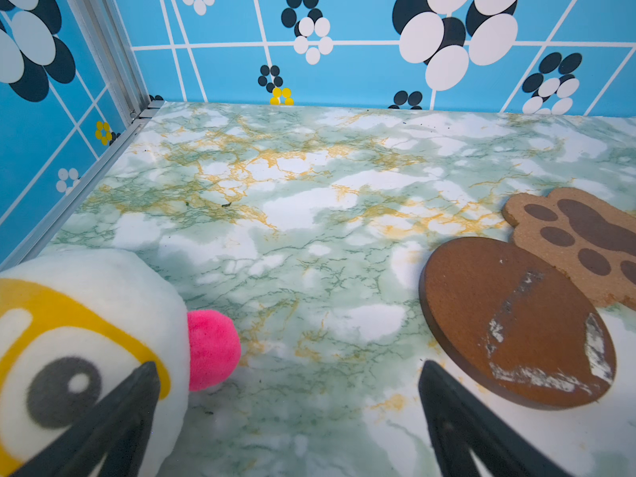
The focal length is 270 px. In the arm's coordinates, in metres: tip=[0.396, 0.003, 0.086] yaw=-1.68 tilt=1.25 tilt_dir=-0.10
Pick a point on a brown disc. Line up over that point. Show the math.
Brown disc: at (515, 322)
Where the gripper would land: (284, 425)
Gap right in the picture ≈ 0.154 m
Gap up in the picture ≈ 0.050 m
Picture right, in the arm's axes = (cos(yaw), sin(yaw)) = (cos(-1.68), sin(-1.68)) = (-0.109, -0.994)
Picture up, in the arm's axes = (-sin(yaw), cos(yaw)) = (0.994, -0.109)
Move = gap right · picture right + gap up · picture up = 0.154 · (-0.109, -0.994) + 0.050 · (0.994, -0.109) = (0.033, -0.159) m
Goal = tip + move = (0.396, 0.003) + (0.033, -0.159) = (0.429, -0.156) m
Length of the move = √(0.033² + (-0.159)²) = 0.162 m
Lined up to begin with (within 0.02 m)? 0.162 ≥ 0.02, so no
